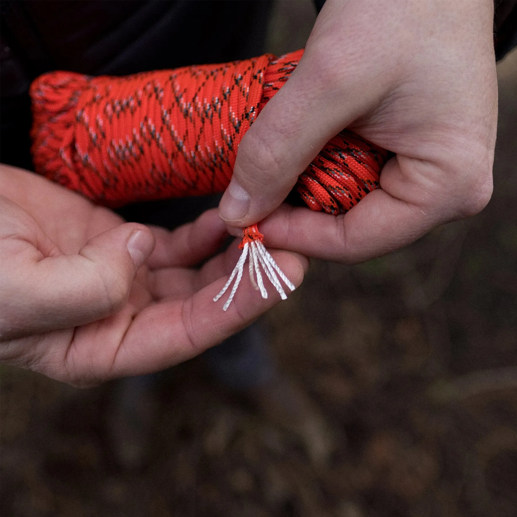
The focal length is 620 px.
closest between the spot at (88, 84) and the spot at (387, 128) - The spot at (387, 128)
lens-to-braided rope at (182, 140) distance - 23.5 cm
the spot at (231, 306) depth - 22.3 cm
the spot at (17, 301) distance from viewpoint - 20.3 cm
